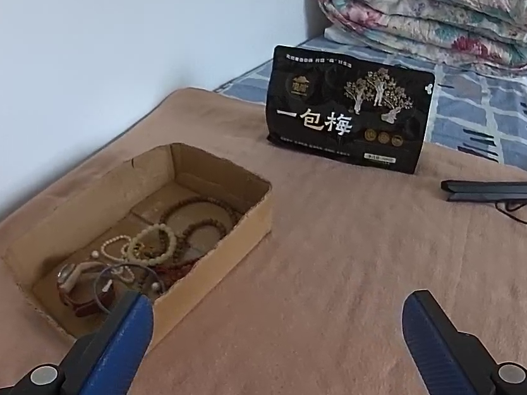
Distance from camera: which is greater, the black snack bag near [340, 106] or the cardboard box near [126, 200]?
black snack bag
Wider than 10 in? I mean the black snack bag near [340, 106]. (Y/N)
N.
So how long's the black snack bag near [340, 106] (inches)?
9.2
